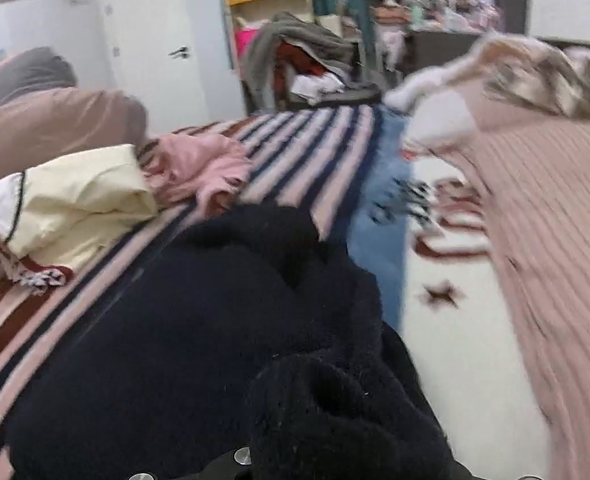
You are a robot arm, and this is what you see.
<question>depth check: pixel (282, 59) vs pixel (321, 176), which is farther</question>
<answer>pixel (282, 59)</answer>
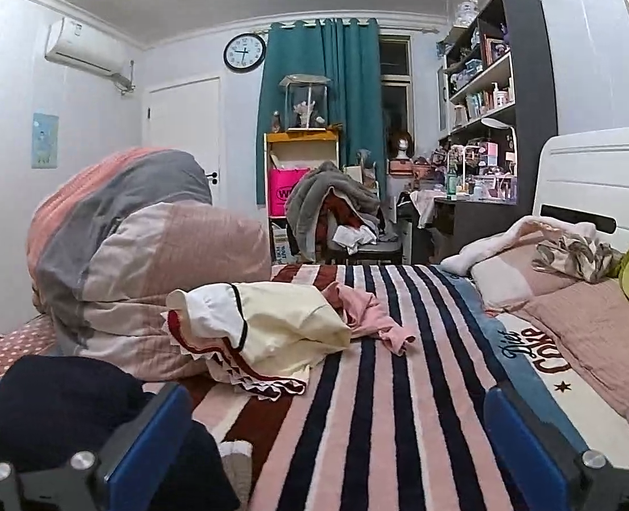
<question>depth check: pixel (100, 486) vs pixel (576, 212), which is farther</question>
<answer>pixel (576, 212)</answer>
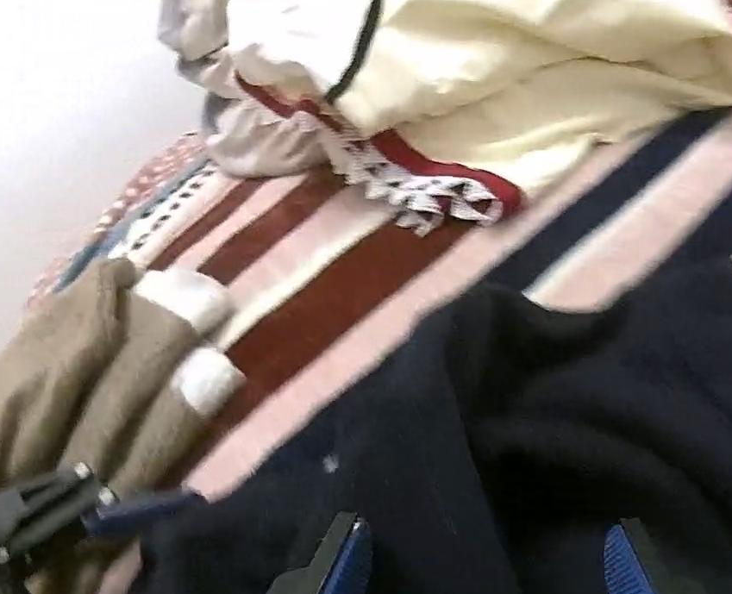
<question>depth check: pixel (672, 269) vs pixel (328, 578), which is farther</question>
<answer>pixel (672, 269)</answer>
